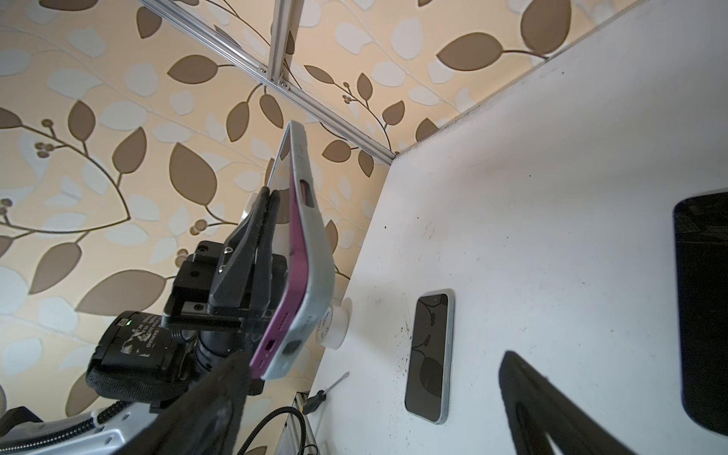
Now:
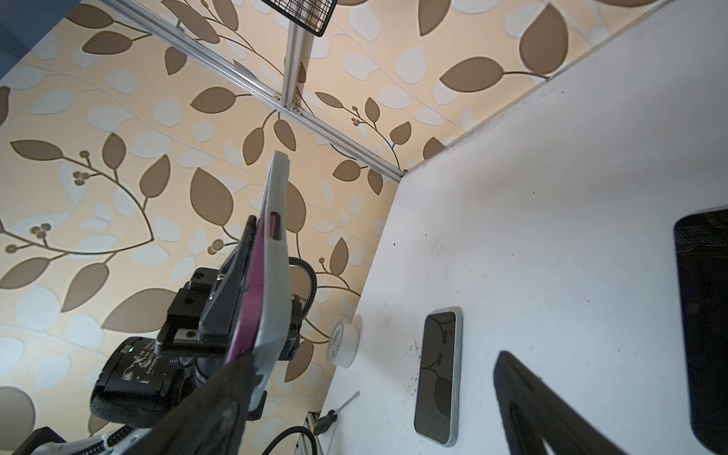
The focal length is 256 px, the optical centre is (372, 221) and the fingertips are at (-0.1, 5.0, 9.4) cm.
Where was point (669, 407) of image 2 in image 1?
[660, 385]
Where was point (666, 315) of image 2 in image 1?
[661, 297]
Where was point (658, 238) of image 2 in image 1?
[656, 221]
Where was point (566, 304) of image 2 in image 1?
[560, 286]
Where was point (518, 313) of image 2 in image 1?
[511, 295]
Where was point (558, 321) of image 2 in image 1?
[551, 303]
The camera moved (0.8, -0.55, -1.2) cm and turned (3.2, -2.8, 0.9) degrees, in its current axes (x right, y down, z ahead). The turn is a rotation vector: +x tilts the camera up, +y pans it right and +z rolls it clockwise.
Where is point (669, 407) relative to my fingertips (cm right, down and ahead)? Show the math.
Same point in image 1: (660, 385)
Lens distortion: small
Without the rotation = (660, 385) rotated by (-3.2, 2.8, -0.9) degrees = (706, 412)
Parallax in x = 706 - 669 = 37 px
Pixels from centre = 706 - 372 = 334 px
Depth = (focal length * move right - pixels from centre * move ahead) / parallax = (256 * 0.8 - 334 * (-1.2)) / 37 = (204.8 - (-400.8)) / 37 = 605.6 / 37 = 16.4 cm
Right of the camera ≈ 19.0 cm
Down from the camera ≈ 11.3 cm
From the fingertips = (right, down, depth) - fingertips = (19.0, 11.3, 16.4) - (-0.1, 5.0, 9.4) = (19.1, 6.3, 7.0) cm
Between the fingers? no
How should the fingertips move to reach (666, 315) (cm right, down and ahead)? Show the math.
Same point in image 1: (661, 297)
Lens distortion: small
Without the rotation = (661, 297) rotated by (-3.2, 2.8, -0.9) degrees = (698, 313)
Parallax in x = 698 - 666 = 32 px
Pixels from centre = 698 - 372 = 326 px
Depth = (focal length * move right - pixels from centre * move ahead) / parallax = (256 * 0.8 - 326 * (-1.2)) / 32 = (204.8 - (-391.2)) / 32 = 596 / 32 = 18.6 cm
Right of the camera ≈ 21.4 cm
Down from the camera ≈ 6.4 cm
From the fingertips = (right, down, depth) - fingertips = (21.4, 6.4, 18.6) - (-0.1, 5.0, 9.4) = (21.5, 1.4, 9.2) cm
Between the fingers? no
